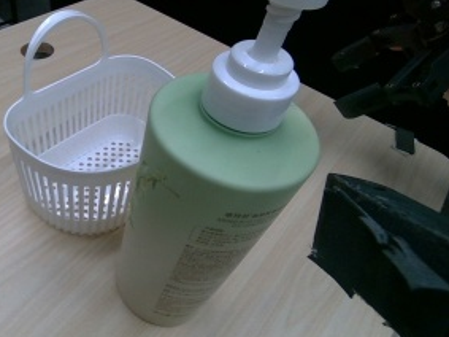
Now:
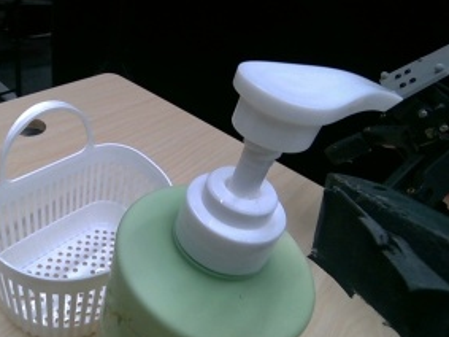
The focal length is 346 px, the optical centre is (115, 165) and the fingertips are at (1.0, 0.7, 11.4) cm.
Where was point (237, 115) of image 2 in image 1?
out of view
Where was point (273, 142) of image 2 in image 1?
[294, 1]
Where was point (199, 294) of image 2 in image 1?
[224, 150]
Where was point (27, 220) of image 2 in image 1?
[50, 133]
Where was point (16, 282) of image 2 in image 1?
[51, 178]
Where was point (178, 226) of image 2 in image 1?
[204, 98]
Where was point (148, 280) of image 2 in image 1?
[180, 142]
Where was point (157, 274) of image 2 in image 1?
[188, 137]
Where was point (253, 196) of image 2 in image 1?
[271, 61]
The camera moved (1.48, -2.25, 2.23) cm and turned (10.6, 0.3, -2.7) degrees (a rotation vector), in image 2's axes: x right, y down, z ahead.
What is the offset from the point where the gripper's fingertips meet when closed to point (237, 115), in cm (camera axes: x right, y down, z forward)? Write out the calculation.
Same point in image 1: out of view, so can't triangulate
Depth ≈ 10.1 cm
Right of the camera = (x - centre x) * depth / focal length = (237 - 115) * 10.1 / 346 = 3.6 cm
Down from the camera = (y - centre y) * depth / focal length = (115 - 165) * 10.1 / 346 = -1.5 cm
From the fingertips = (right, down, depth) - fingertips = (3.6, -1.5, 10.1) - (1.0, 0.7, 11.4) = (2.6, -2.2, -1.3) cm
Between the fingers? no
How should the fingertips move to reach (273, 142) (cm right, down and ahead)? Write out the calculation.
Same point in image 1: (294, 1)
Lens distortion: small
Without the rotation = (294, 1) rotated by (-10.6, -0.3, 2.7) degrees = (286, 82)
Disparity in y = 82 - 142 = -60 px
Pixels from centre = 82 - 165 = -83 px
Depth = (focal length * move down - pixels from centre * move ahead) / disparity = (346 * (-2.25) - (-83) * 2.23) / (-60) = (-778.5 - (-185.09)) / (-60) = -593.41 / (-60) = 9.9 cm
Right of the camera = (x - centre x) * depth / focal length = (273 - 115) * 9.9 / 346 = 4.5 cm
Down from the camera = (y - centre y) * depth / focal length = (142 - 165) * 9.9 / 346 = -0.7 cm
From the fingertips = (right, down, depth) - fingertips = (4.5, -0.7, 9.9) - (1.0, 0.7, 11.4) = (3.5, -1.4, -1.5) cm
Between the fingers? maybe
